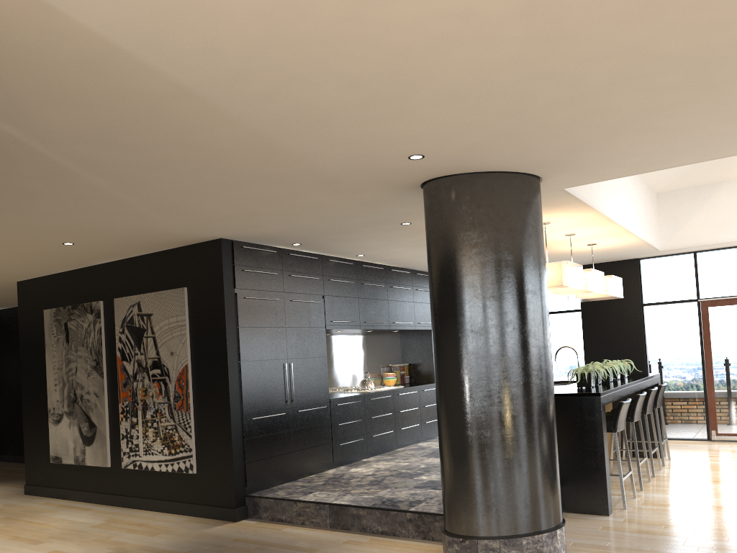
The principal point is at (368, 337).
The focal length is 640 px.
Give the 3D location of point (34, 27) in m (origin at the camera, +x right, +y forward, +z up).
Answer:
(-1.18, 2.24, 1.09)

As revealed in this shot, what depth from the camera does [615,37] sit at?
2575mm

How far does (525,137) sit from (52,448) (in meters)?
6.71

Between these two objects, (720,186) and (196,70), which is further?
(720,186)

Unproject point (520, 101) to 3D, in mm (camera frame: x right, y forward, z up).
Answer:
(764, 3189, 1182)

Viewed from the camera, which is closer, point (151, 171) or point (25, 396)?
point (151, 171)

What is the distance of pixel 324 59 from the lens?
2612 mm

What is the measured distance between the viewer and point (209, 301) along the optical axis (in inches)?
246

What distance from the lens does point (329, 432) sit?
24.1 feet

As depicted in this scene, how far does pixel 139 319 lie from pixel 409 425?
3961mm

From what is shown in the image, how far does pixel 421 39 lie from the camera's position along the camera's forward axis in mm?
2498

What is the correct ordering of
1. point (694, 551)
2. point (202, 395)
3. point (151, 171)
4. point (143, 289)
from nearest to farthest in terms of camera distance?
point (151, 171), point (694, 551), point (202, 395), point (143, 289)

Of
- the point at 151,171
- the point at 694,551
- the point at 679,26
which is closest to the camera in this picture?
the point at 679,26

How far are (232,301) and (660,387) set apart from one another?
5078mm

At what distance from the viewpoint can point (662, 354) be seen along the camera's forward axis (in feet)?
31.1

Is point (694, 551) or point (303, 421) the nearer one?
point (694, 551)

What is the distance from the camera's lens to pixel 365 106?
123 inches

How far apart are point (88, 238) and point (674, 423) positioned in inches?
324

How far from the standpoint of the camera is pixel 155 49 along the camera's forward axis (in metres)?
2.45

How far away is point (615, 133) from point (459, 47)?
161 centimetres

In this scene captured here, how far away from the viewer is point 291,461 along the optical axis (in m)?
6.77

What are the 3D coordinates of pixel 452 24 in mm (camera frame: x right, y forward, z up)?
(316, 2396, 1178)

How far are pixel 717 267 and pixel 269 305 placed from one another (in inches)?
257
